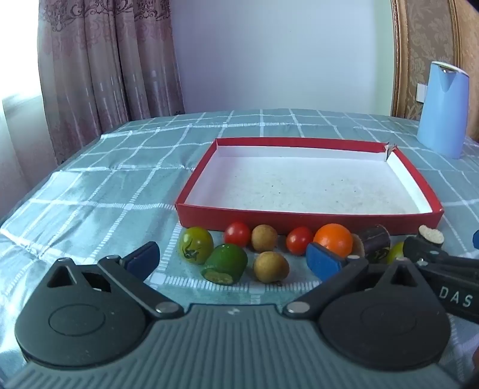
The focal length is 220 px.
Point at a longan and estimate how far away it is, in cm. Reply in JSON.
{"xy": [271, 266], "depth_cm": 17.1}
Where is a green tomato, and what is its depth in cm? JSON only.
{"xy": [196, 244], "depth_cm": 18.9}
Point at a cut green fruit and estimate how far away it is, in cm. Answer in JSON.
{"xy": [226, 263], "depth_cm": 17.2}
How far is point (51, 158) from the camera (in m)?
0.645
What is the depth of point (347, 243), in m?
0.163
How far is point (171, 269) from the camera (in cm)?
19.9
